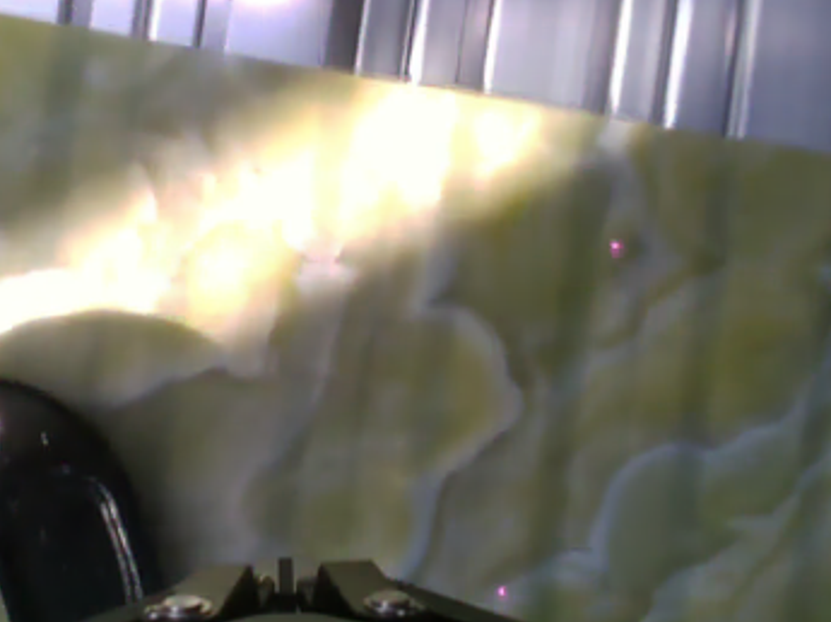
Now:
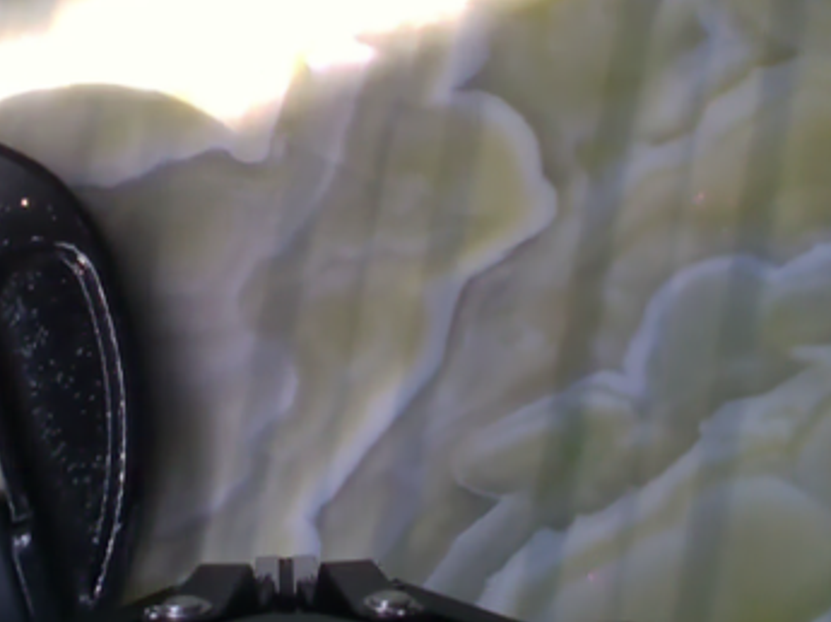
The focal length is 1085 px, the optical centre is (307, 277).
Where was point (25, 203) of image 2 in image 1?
[42, 437]
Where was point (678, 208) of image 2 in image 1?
[627, 403]
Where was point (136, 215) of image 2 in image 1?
[143, 433]
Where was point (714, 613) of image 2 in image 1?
out of view
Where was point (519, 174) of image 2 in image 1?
[488, 378]
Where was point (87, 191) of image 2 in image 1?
[96, 414]
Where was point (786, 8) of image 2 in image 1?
[711, 221]
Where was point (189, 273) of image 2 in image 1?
[194, 484]
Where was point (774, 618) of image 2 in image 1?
out of view
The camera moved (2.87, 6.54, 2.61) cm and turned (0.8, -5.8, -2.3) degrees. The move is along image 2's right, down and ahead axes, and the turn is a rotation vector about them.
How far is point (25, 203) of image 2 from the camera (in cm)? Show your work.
Match in image 1: (42, 437)
Lens distortion: small
Without the rotation = (42, 437) rotated by (-0.8, 5.8, 2.3) degrees = (149, 441)
Shift in y = 441 - 203 = 238 px
Pixels from centre = 441 - 277 = 164 px
Depth = (focal length * move down - pixels from centre * move ahead) / shift = (1085 * 6.54 - 164 * 2.61) / 238 = (7095.9 - 428.04) / 238 = 6667.86 / 238 = 28.0 cm
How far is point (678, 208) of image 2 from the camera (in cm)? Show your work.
Match in image 1: (627, 403)
Lens distortion: small
Without the rotation = (627, 403) rotated by (-0.8, 5.8, 2.3) degrees = (745, 439)
Shift in y = 439 - 208 = 231 px
Pixels from centre = 439 - 277 = 162 px
Depth = (focal length * move down - pixels from centre * move ahead) / shift = (1085 * 6.54 - 162 * 2.61) / 231 = (7095.9 - 422.82) / 231 = 6673.08 / 231 = 28.9 cm
